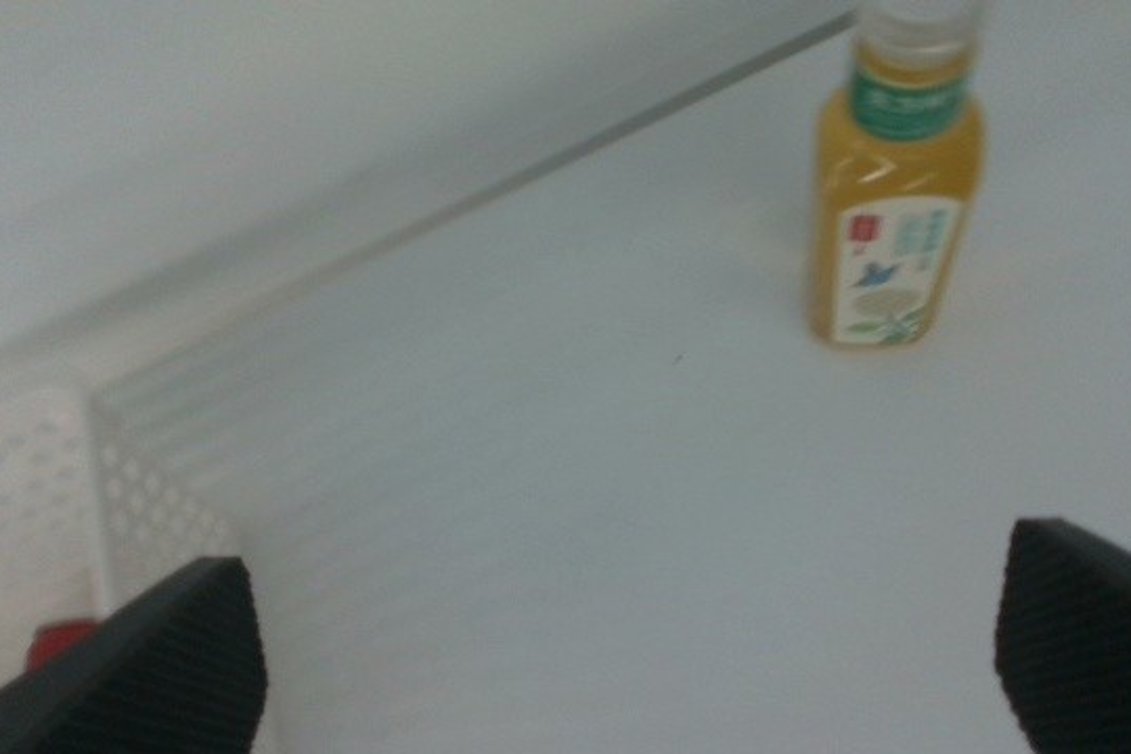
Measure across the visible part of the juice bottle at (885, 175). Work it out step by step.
Real size ≈ 5.9 cm
Edge pixels: (816, 173), (979, 179)
Apparent size = √((979 − 816)² + (179 − 173)²) = 163 px
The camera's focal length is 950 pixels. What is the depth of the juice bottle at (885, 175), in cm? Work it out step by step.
Distance from the camera = focal length × real size ÷ apparent size = 950 × 5.9 ÷ 163 = 34.4 cm
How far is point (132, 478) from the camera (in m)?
0.378
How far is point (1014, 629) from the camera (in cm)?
11.6
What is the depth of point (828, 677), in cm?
41.2
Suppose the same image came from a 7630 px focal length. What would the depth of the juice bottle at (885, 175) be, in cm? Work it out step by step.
Distance from the camera = focal length × real size ÷ apparent size = 7630 × 5.9 ÷ 163 = 276.2 cm
